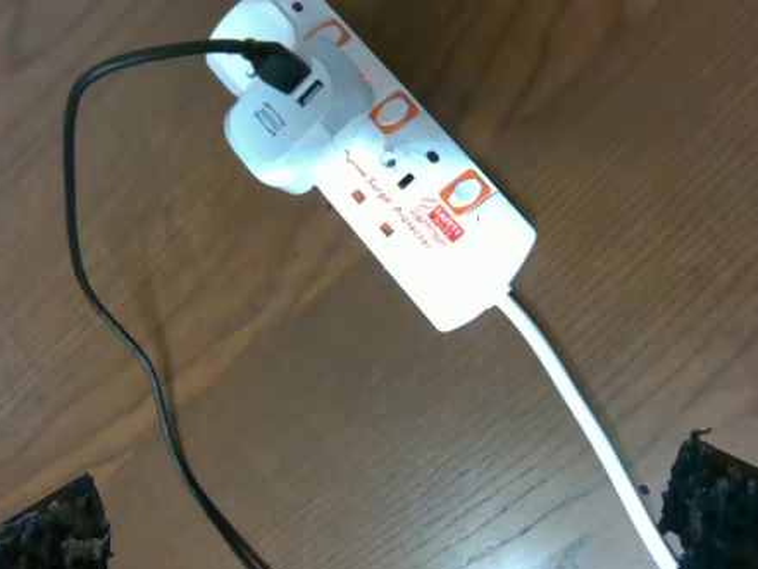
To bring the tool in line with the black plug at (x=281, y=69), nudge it left.
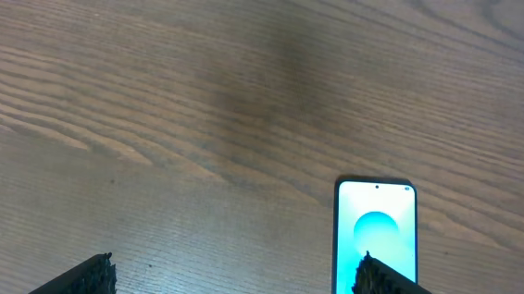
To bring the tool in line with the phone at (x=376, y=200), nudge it right.
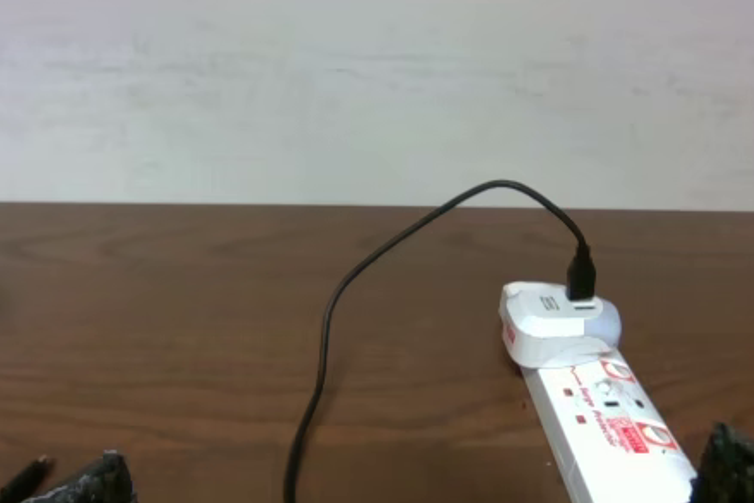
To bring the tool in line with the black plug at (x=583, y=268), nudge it right.
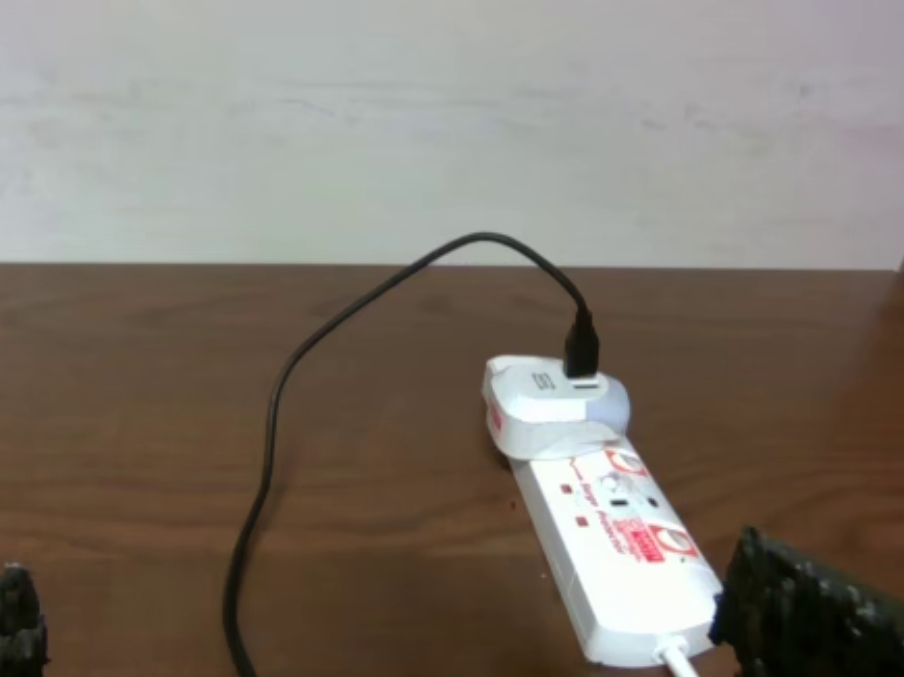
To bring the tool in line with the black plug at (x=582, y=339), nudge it right.
